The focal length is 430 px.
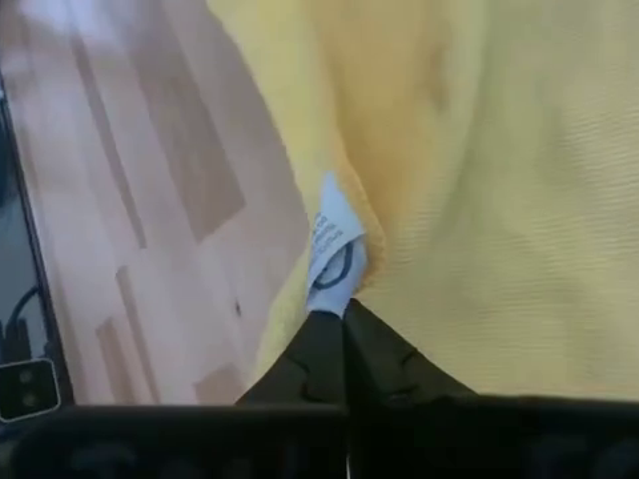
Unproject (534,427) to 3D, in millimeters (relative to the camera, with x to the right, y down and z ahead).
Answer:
(18, 15, 36)

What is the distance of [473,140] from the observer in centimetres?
17.8

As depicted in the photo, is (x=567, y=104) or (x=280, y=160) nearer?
(x=567, y=104)

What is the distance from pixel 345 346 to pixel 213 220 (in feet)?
0.613

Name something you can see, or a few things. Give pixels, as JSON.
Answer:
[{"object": "small white tag", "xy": [329, 250]}]

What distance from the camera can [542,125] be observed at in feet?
0.542

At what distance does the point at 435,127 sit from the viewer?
0.596 ft

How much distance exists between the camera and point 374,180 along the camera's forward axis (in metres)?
0.180

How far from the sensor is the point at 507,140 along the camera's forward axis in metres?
0.171

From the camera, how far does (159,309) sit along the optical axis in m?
0.279

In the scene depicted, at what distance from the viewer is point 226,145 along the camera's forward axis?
0.252 meters

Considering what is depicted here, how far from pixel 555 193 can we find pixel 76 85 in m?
0.365

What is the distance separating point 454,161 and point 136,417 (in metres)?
0.166

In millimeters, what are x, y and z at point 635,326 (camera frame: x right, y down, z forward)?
(103, 29, 148)

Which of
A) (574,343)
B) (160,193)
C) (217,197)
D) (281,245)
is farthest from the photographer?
(160,193)

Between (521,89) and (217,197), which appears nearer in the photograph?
(521,89)

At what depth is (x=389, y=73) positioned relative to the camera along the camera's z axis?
0.625 ft

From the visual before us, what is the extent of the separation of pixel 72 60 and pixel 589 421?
432 millimetres
